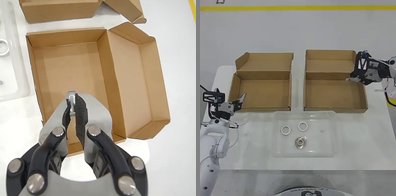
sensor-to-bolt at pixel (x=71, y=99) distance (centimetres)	12.6
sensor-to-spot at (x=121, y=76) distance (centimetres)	36.0
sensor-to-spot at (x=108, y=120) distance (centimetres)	10.0
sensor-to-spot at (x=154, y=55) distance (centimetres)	48.8
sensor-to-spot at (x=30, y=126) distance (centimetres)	32.9
